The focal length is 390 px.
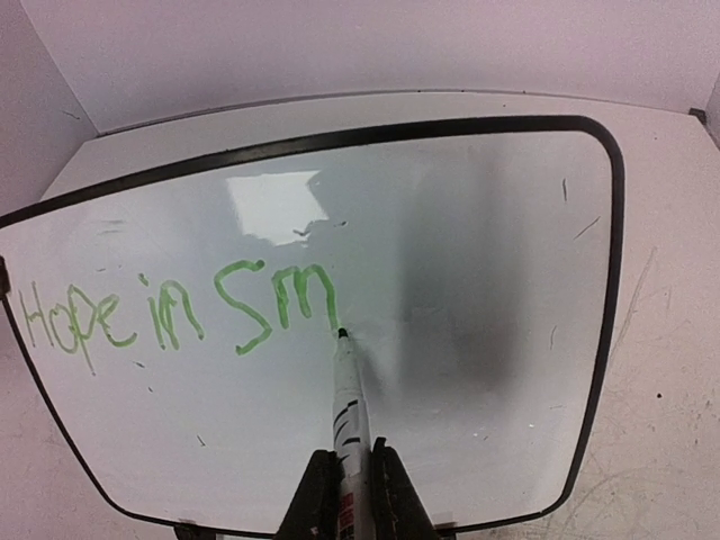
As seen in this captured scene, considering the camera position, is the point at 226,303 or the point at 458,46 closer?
the point at 226,303

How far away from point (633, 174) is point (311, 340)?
1.288 ft

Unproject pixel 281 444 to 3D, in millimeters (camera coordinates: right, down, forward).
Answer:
(-32, 79, 162)

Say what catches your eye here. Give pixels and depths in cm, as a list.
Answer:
- white marker (349, 406): 10.7 cm

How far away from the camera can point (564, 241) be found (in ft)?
0.407

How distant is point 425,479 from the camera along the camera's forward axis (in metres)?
0.164

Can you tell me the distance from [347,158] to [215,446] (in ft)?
0.472

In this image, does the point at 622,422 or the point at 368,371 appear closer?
the point at 368,371

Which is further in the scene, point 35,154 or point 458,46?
point 35,154

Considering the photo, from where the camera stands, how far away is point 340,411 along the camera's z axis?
108 millimetres

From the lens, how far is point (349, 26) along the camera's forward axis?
1.509ft

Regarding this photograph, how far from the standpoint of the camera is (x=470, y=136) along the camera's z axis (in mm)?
115

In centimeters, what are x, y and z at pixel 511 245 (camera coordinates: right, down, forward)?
(5.5, -0.9, 12.6)

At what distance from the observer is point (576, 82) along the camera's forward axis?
0.439 m

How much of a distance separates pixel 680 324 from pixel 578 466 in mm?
181

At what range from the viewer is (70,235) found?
0.135 metres

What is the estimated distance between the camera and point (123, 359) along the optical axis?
0.503ft

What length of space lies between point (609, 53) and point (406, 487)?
1.867 feet
